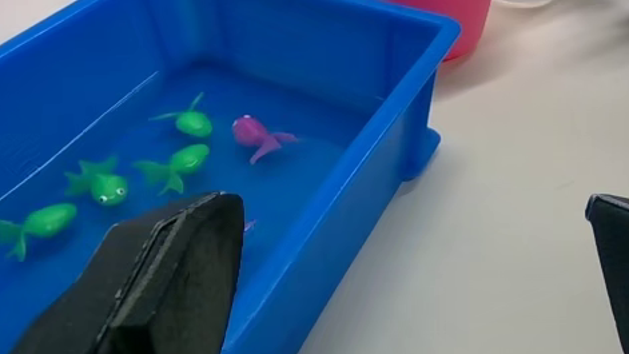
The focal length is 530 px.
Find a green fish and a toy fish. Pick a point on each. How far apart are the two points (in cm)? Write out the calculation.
Green fish: pixel (54, 219), depth ≈ 25.8 cm
Toy fish: pixel (107, 187), depth ≈ 27.4 cm
Gap across the image ≈ 2.6 cm
Depth gap = 27.4 − 25.8 = 1.6 cm
Total distance = √(gap across the image² + depth gap²) = √(2.6² + 1.6²) = 3.1 cm
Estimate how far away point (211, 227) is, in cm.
7.8
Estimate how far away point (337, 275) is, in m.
0.253
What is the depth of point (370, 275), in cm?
26.7
